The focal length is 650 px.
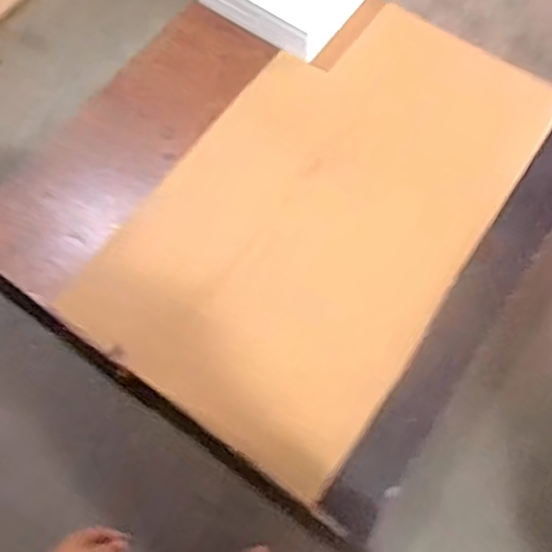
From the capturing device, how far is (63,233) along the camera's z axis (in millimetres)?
1540

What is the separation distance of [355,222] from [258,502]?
65.8cm

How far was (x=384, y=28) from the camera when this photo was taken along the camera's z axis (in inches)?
66.95

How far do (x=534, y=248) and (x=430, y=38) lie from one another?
2.100ft

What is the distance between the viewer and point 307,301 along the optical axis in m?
1.491

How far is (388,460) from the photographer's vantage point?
1.405 meters

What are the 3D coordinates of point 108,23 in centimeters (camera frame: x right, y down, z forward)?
(-53.0, -80.1, 201.0)

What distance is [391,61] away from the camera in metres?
1.682

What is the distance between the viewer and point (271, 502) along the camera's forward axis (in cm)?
140.4

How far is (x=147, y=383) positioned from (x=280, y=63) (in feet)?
2.834

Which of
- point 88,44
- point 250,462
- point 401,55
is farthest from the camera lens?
point 88,44

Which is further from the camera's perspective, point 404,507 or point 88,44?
point 88,44

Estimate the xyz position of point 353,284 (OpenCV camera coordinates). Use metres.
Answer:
(0.180, 0.017, 1.498)

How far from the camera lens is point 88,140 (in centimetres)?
160.0

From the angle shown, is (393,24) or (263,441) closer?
(263,441)

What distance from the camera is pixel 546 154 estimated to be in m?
1.556

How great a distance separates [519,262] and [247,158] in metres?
0.686

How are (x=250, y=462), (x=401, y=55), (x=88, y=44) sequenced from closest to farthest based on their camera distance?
(x=250, y=462) → (x=401, y=55) → (x=88, y=44)

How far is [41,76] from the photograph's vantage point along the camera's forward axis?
1.981m

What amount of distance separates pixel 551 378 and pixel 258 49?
1089 millimetres

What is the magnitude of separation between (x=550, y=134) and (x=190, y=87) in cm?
92.1

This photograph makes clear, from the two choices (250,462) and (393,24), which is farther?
(393,24)

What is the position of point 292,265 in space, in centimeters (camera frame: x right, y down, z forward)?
(3.9, -2.6, 150.9)
